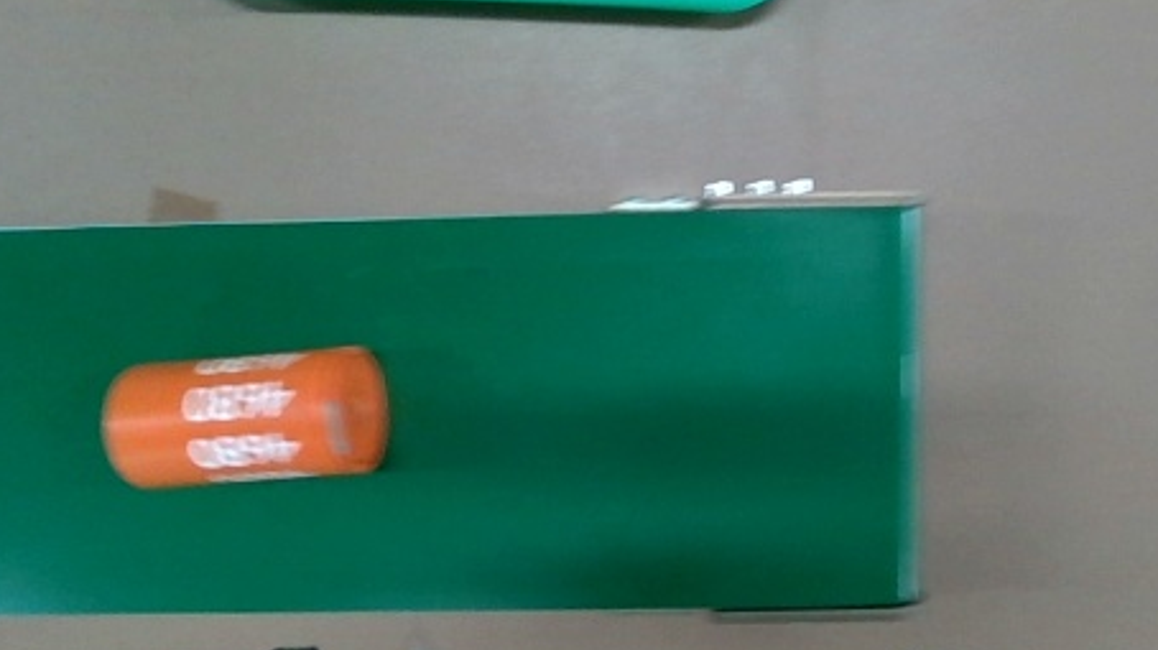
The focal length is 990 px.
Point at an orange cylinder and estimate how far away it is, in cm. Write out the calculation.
Position in the image: (281, 414)
Edge pixels: (102, 431), (387, 407)
Span in the image = √((387 − 102)² + (431 − 407)²) = 286 px
True span ≈ 9.8 cm
Distance = focal length × true span ÷ span in the image = 990 × 9.8 ÷ 286 = 33.9 cm
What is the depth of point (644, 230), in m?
0.35
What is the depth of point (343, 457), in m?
0.35
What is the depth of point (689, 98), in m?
0.42
